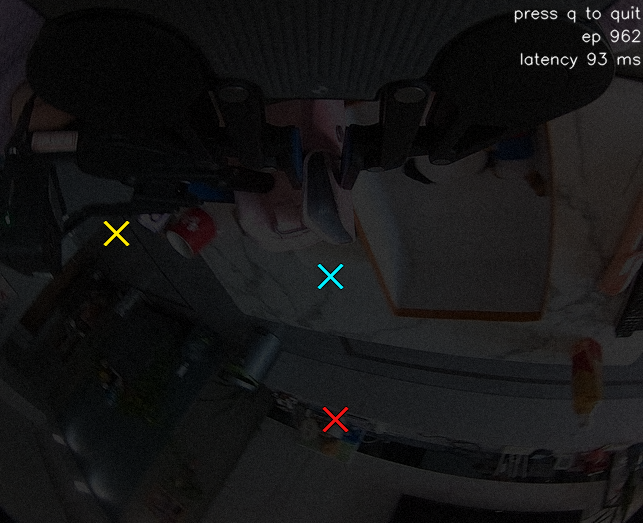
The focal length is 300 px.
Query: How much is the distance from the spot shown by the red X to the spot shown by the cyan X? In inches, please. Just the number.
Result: 60.3
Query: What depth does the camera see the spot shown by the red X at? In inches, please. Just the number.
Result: 68.5
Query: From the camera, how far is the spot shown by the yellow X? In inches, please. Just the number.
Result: 90.3
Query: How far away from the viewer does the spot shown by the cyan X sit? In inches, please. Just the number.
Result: 23.9
